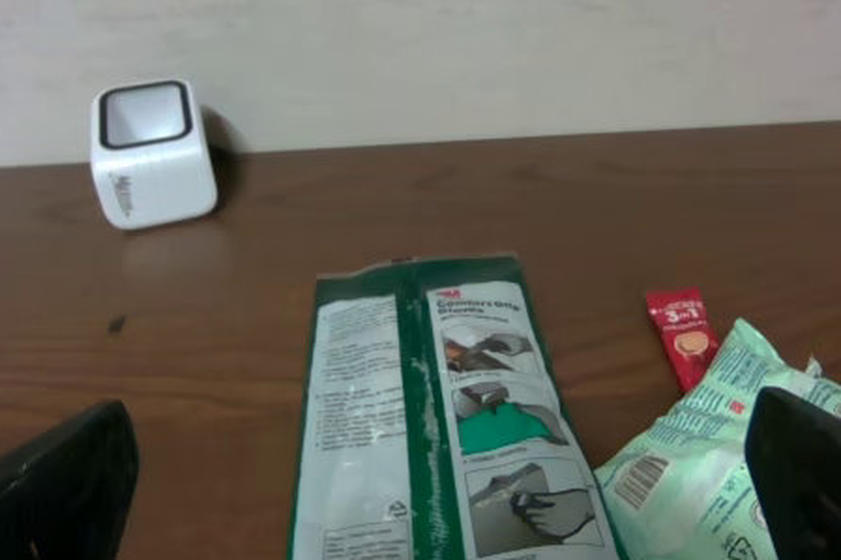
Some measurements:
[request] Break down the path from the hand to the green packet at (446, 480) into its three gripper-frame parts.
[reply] 6 mm right / 134 mm down / 119 mm forward
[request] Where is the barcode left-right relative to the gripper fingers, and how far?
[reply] 88 mm right
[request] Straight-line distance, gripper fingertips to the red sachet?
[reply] 305 mm
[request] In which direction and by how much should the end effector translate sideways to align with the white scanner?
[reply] 218 mm left
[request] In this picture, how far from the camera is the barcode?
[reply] 259 mm
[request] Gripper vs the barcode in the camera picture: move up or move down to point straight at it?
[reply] down
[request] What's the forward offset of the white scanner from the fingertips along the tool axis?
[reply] 370 mm
